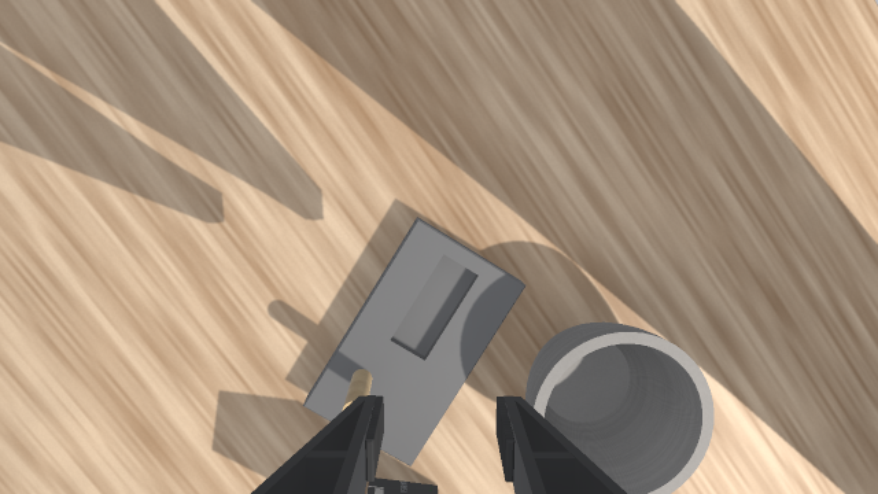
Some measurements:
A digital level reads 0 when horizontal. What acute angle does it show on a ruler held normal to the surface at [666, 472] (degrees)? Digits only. 3
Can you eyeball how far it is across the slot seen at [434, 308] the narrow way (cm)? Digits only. 1.3
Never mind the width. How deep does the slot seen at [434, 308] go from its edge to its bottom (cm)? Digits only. 0.5
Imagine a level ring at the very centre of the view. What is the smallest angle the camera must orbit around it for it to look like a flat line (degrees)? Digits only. 83
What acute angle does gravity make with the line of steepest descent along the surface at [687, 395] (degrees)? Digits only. 4
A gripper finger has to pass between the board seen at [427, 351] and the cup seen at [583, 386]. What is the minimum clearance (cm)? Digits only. 1.5
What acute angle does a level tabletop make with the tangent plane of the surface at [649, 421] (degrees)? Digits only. 76
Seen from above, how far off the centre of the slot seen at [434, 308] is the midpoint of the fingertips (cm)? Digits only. 1.0
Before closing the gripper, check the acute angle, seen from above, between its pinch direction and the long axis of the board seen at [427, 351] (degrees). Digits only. 58
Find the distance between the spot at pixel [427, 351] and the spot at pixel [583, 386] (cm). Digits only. 5.7
